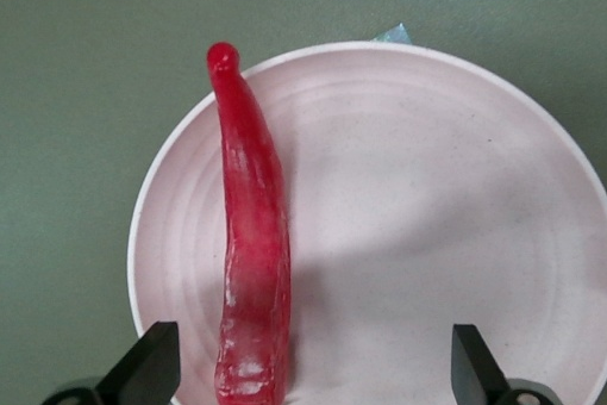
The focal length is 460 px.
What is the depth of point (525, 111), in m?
0.166
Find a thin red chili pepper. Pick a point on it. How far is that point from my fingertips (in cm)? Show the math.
Where the fingertips would meet: pixel (317, 333), depth ≈ 16.4 cm
Thin red chili pepper: pixel (250, 249), depth ≈ 18.2 cm
Ahead = object depth - fingertip depth = 18.2 - 16.4 = 1.8 cm
Right of the fingertips ≈ -2.7 cm
Down from the fingertips ≈ -2.7 cm
Straight-line distance = sqrt(ahead^2 + right^2 + down^2) = sqrt(1.8^2 + (-2.7)^2 + (-2.7)^2) = 4.2 cm
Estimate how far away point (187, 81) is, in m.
0.202
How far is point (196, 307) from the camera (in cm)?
20.3
